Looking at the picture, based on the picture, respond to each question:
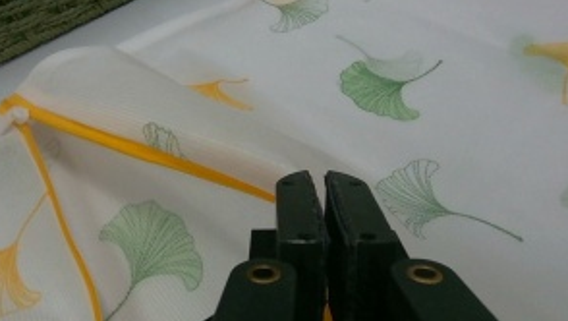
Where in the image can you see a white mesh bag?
(472,103)

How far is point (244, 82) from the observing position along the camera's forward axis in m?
0.244

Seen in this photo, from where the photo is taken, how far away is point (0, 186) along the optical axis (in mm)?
200

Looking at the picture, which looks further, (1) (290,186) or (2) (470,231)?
(2) (470,231)

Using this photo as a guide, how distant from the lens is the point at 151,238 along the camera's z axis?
0.578 feet

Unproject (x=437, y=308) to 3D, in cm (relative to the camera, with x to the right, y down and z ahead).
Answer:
(2.3, 2.2, 6.1)

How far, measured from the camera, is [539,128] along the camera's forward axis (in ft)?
0.681

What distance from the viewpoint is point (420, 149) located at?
203mm

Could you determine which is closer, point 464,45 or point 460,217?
point 460,217

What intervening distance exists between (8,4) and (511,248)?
0.303 m

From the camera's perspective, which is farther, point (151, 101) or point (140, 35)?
point (140, 35)

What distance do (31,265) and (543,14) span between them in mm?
319

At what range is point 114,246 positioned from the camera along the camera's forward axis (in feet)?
0.571

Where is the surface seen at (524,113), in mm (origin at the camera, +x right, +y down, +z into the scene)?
(122, -24, 215)

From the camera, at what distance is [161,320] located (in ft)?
0.498

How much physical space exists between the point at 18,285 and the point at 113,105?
0.087 metres

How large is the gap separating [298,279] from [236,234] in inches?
3.94

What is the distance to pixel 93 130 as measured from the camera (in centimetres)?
19.7
